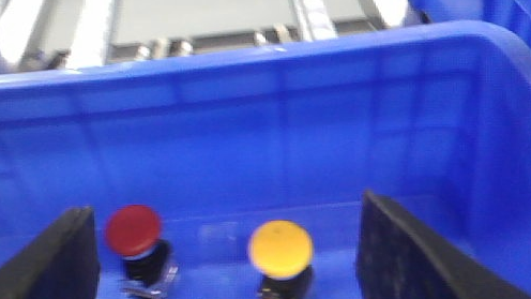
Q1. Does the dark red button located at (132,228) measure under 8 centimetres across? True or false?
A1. True

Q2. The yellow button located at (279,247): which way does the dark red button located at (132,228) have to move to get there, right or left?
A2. Right

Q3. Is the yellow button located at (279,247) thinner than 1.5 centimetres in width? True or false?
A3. False

